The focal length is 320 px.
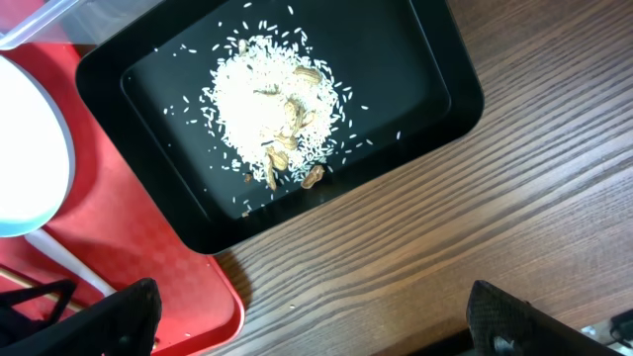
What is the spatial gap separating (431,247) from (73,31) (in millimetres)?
340

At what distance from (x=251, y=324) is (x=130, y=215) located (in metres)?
0.174

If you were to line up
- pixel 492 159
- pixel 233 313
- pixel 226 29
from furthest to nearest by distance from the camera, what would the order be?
pixel 233 313 → pixel 492 159 → pixel 226 29

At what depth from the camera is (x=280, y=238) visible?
0.320 metres

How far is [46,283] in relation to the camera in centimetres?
35.3

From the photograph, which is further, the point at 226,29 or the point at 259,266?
the point at 259,266

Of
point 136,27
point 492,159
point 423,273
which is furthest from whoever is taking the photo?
point 423,273

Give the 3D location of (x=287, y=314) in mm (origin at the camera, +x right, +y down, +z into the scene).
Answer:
(-28, 150, 348)

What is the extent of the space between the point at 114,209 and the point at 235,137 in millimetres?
150

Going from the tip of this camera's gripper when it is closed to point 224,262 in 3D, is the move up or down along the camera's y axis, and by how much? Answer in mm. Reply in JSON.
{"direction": "down", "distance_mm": 54}

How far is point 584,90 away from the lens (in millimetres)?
261

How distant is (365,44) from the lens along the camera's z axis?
258 mm

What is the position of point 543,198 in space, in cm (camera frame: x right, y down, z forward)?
(21.0, 1.9, 29.0)

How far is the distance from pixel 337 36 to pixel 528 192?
22.0 centimetres

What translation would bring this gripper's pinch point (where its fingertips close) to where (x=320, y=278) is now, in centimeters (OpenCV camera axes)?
(0.8, 7.0, 23.6)

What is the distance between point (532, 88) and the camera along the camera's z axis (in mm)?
263

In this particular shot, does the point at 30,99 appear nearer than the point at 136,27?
No

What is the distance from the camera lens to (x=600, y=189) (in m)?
0.285

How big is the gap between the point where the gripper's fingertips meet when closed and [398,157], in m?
0.192

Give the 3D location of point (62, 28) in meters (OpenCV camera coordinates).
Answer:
(-0.156, -0.093, 0.197)

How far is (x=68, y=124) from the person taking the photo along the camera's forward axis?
295 millimetres

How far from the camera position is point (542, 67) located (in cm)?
25.7

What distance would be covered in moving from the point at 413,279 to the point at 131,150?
290 millimetres

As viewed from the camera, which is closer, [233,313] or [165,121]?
[165,121]

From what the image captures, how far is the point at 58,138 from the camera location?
29.5 cm

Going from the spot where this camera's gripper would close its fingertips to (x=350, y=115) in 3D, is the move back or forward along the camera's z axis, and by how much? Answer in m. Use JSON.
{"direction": "forward", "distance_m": 0.181}

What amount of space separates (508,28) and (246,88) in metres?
0.215
